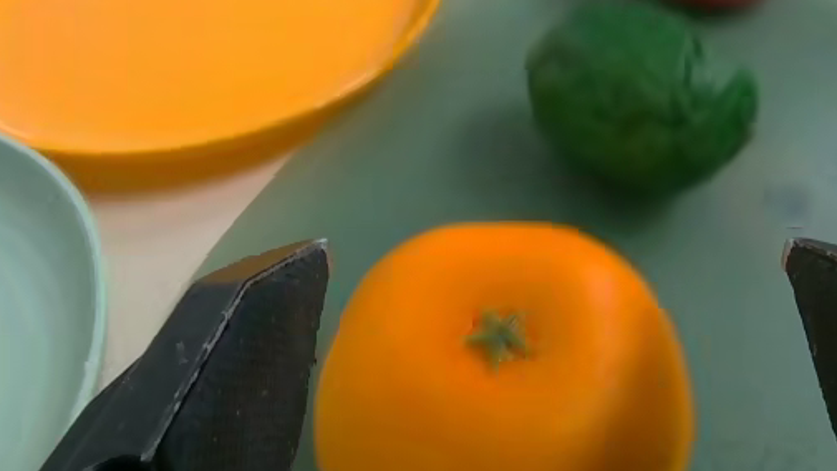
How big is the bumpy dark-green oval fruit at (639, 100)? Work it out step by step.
Real size: about 6.1 cm
Opposite edges: (556, 26), (717, 168)
Apparent size = sqrt((717 - 556)^2 + (168 - 26)^2) = 215 px
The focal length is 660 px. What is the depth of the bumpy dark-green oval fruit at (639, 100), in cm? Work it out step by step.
Depth = focal length * real size / apparent size = 660 * 6.1 / 215 = 18.7 cm
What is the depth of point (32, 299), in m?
0.18
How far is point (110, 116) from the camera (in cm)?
22.9
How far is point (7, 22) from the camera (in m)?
0.26
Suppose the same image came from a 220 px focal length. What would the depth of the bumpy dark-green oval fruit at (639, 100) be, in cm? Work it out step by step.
Depth = focal length * real size / apparent size = 220 * 6.1 / 215 = 6.2 cm
